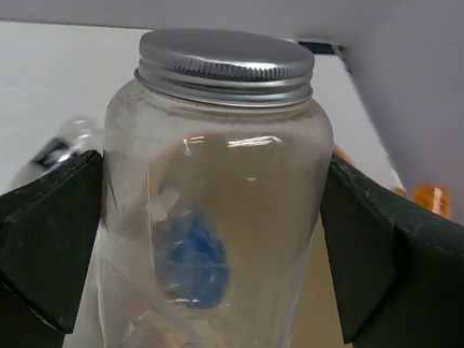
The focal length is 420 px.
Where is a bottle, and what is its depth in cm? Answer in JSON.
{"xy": [218, 134], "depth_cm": 11.8}
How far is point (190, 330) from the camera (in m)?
0.141
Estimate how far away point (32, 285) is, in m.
0.093
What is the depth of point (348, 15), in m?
0.857
